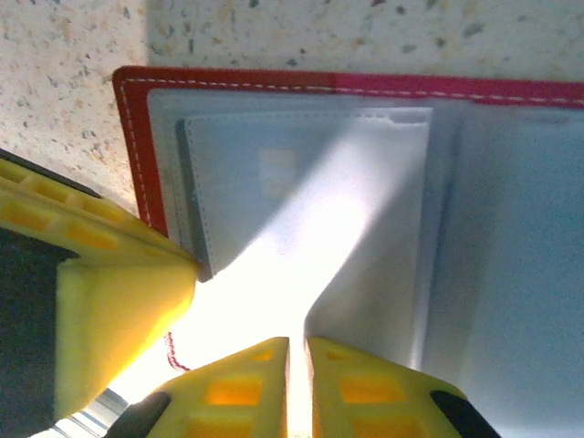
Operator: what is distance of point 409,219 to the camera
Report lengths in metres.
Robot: About 0.074 m.
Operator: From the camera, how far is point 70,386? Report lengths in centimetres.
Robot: That's 6.9 cm.
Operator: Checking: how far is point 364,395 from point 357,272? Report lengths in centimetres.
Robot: Approximately 2.6 cm.
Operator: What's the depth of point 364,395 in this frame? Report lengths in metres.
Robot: The camera is 0.071 m from point 364,395.
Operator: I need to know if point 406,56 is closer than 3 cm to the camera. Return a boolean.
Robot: False
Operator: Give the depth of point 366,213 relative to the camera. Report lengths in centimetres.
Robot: Maybe 7.7 cm.
